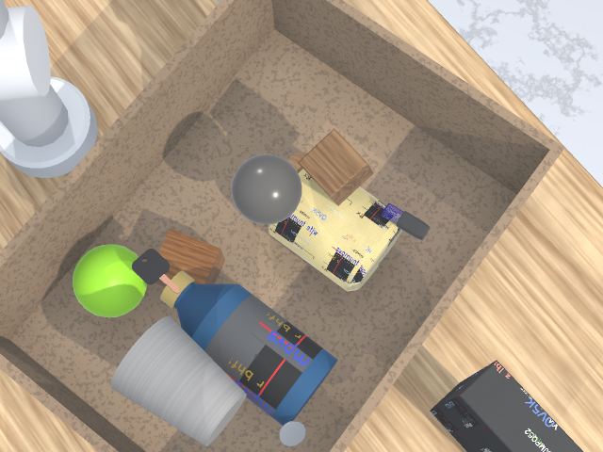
A string stretched from the key at (154, 268) to the ball at (267, 189) would measure 12 centimetres.
The camera is separated from the ball at (267, 189) by 66 centimetres.
As far as I can tell, the key at (154, 268) is 70 centimetres from the camera.
As the crow flies, the coin at (292, 433) to the plug at (406, 221) is 19 centimetres.
Between pixel (27, 300) and pixel (474, 394), the object deeper in the scene is pixel (27, 300).
The real-world distance between pixel (27, 300) and pixel (35, 50) is approximately 22 centimetres.
The distance between the lens and the plug at (406, 221) is 70 centimetres.
